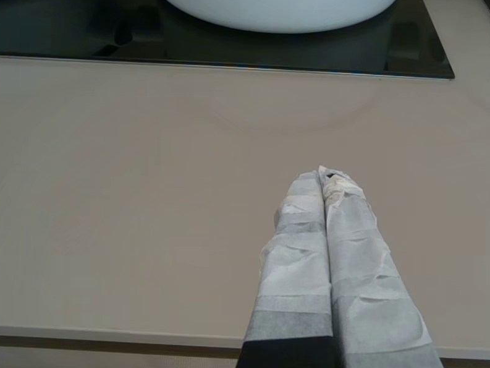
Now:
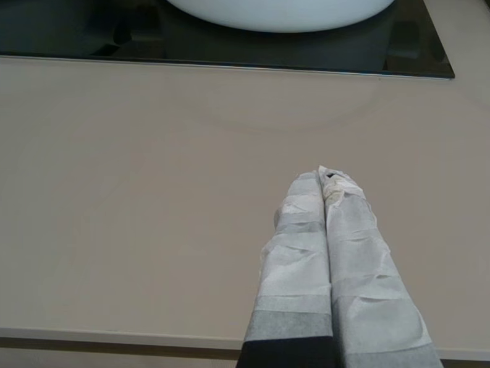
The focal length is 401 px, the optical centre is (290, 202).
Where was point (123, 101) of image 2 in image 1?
[124, 101]
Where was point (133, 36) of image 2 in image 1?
[134, 37]
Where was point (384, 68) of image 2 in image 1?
[385, 69]
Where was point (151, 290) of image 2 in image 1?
[154, 290]
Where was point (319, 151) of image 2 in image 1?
[320, 152]
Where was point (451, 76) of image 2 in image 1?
[451, 76]
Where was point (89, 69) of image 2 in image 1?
[91, 70]
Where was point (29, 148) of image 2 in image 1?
[32, 149]
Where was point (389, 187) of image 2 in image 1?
[390, 187]
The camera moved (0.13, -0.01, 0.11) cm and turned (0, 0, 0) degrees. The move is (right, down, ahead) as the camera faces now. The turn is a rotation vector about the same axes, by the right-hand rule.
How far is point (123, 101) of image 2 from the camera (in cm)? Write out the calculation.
Same point in image 1: (124, 101)
Lens distortion: small
With the camera's turn undone = (124, 101) rotated by (0, 0, 0) degrees = (124, 101)
Shift in x = 124 − 123 = 1 px, too small to triangulate
Depth by eye ≈ 33.7 cm
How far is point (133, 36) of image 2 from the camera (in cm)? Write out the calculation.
Same point in image 1: (134, 37)
Lens distortion: small
With the camera's turn undone = (134, 37) rotated by (0, 0, 0) degrees = (134, 37)
Shift in x = 134 − 133 = 1 px, too small to triangulate
Depth by eye ≈ 40.0 cm
